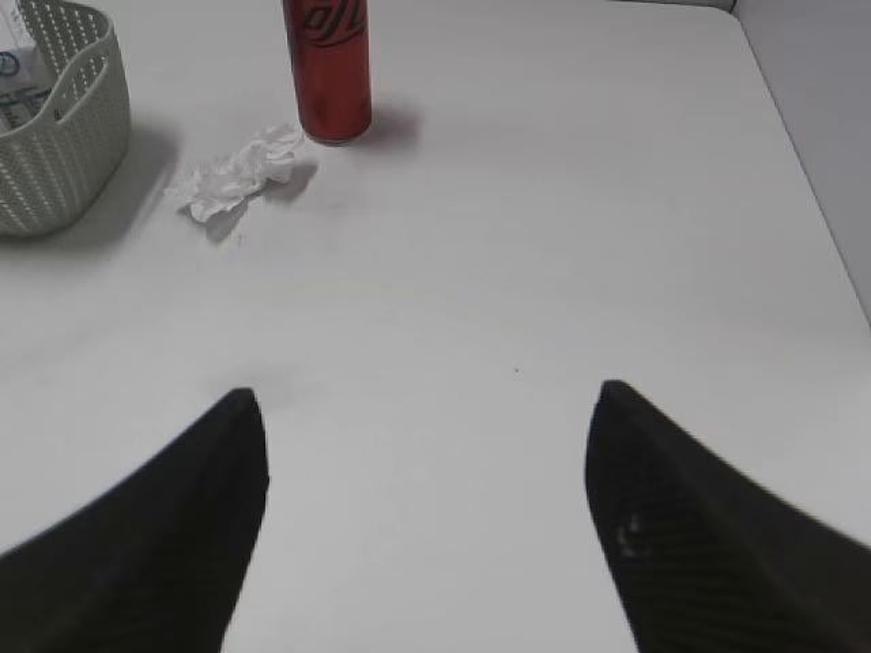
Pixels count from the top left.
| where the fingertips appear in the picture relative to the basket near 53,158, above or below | Below. |
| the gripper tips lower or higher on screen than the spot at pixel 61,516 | Higher. |
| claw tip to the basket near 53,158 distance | 35cm. |
